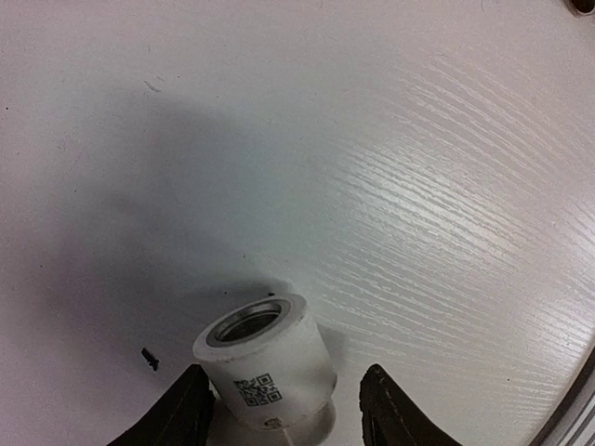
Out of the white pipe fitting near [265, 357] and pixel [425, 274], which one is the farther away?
pixel [425, 274]
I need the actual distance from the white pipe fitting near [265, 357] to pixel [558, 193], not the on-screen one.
0.132 m
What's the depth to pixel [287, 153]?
0.104 m
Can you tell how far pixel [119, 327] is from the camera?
0.114 m
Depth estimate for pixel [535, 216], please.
0.103 m
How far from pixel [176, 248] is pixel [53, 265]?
0.065 m
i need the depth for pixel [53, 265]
0.113 m
